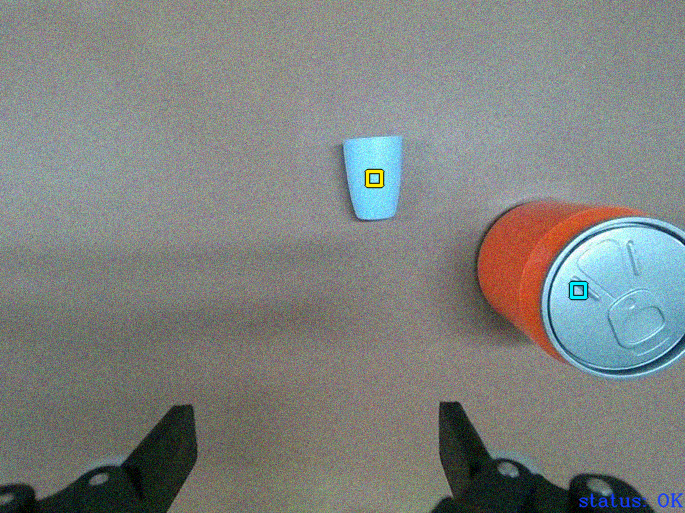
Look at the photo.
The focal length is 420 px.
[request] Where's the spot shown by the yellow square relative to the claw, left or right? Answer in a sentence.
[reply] Pretty sure it's right.
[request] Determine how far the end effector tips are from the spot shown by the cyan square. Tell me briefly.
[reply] About 34.2cm from the spot shown by the cyan square.
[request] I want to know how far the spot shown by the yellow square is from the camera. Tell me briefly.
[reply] 52.9cm.
